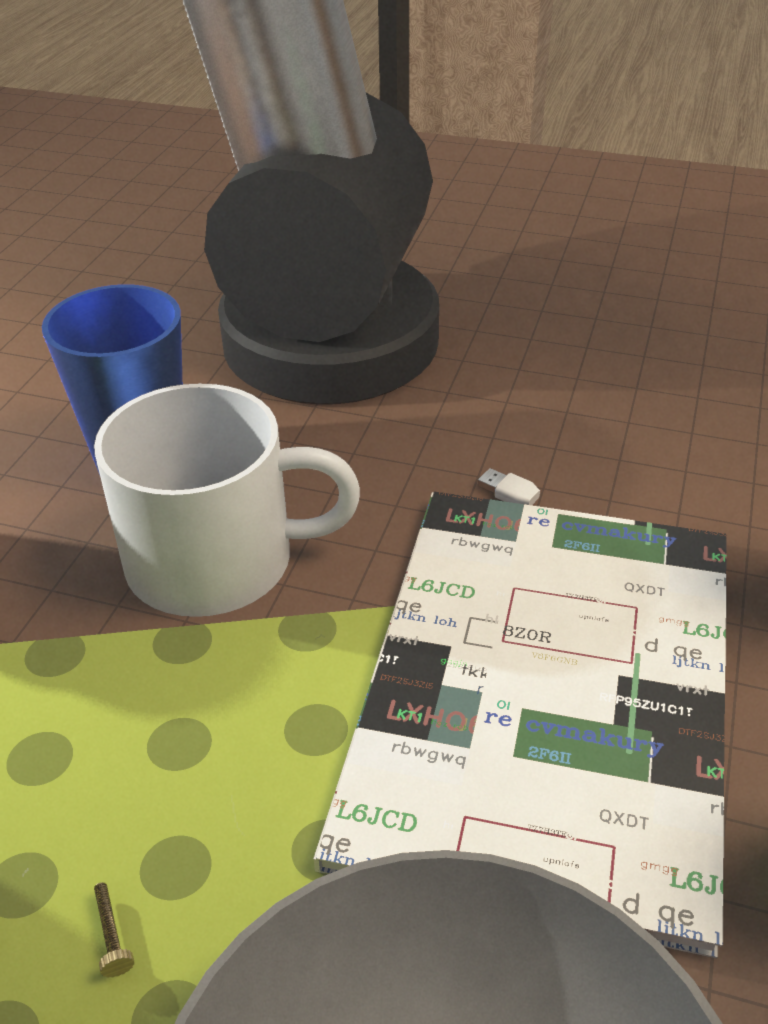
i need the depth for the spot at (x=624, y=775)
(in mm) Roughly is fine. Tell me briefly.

Close to 435 millimetres.

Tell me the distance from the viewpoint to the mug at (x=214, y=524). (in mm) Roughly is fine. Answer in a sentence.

I'd estimate 482 millimetres.

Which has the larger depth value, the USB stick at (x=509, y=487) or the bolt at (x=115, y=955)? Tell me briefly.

Farther: the USB stick

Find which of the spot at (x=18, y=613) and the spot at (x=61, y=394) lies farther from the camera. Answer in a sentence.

The spot at (x=61, y=394) is farther.

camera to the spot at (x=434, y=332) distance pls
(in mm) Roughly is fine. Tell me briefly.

Roughly 663 millimetres.

